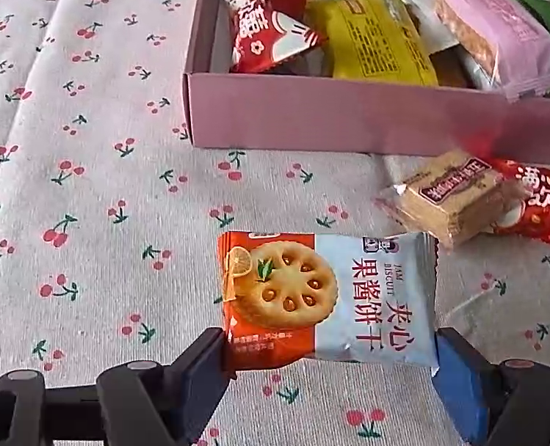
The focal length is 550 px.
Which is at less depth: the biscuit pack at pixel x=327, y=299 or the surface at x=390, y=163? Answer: Between the surface at x=390, y=163 and the biscuit pack at pixel x=327, y=299, the nearer to the camera turns out to be the biscuit pack at pixel x=327, y=299.
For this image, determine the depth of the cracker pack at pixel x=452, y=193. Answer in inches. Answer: The depth at the cracker pack at pixel x=452, y=193 is 9 in.
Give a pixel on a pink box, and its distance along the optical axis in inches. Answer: x=408, y=123, 10 in
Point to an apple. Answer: I can't tell, because I don't see any apple.
